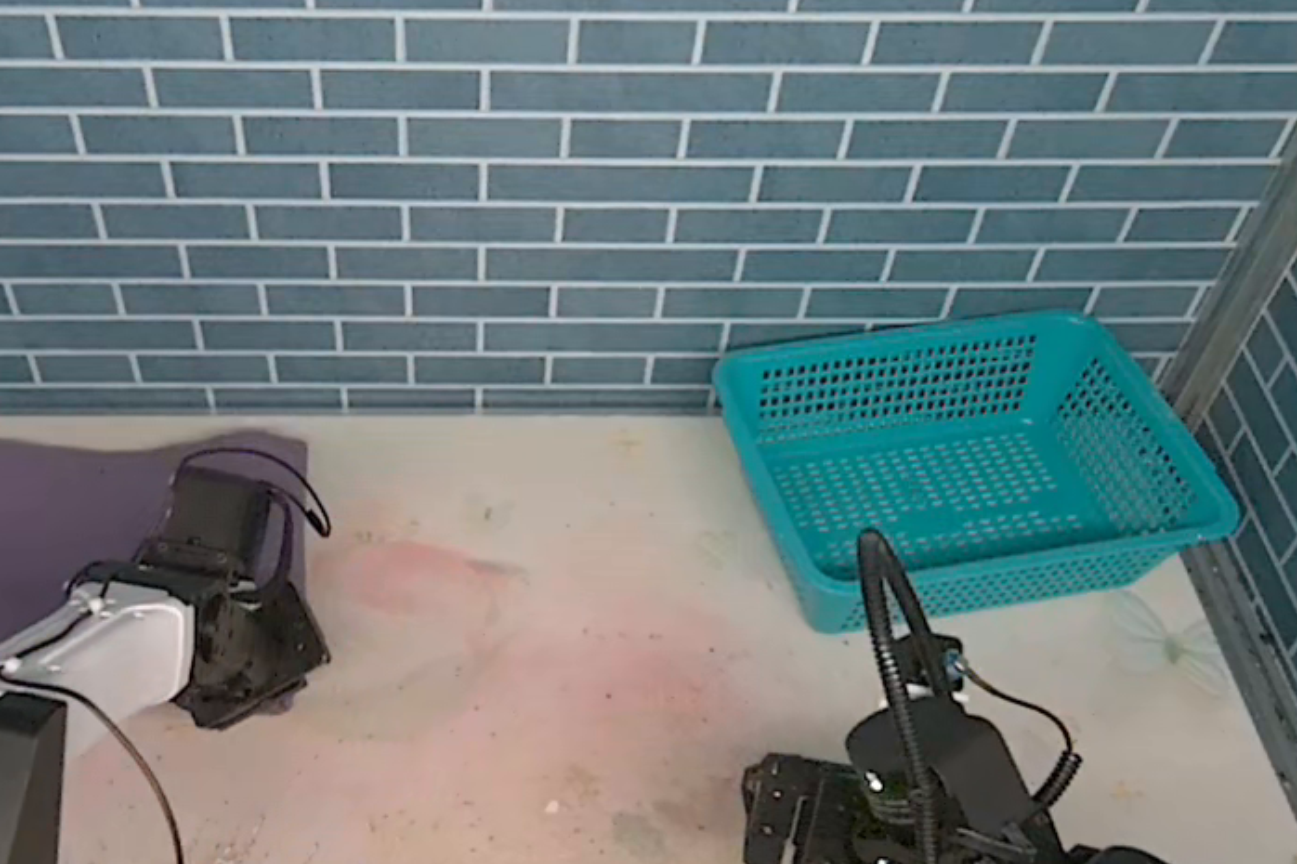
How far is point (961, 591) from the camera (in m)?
1.050
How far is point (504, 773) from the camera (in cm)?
101.2
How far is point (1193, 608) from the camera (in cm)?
111.7
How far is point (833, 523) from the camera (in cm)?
116.5
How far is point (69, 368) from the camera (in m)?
1.238
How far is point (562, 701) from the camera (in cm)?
104.9
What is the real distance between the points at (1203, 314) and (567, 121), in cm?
59.3
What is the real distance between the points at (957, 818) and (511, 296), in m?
0.681
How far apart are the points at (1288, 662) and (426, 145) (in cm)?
81.6
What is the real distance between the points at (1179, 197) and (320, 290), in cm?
70.2
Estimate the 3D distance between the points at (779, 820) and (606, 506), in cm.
46.8
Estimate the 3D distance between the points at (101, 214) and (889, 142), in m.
0.624
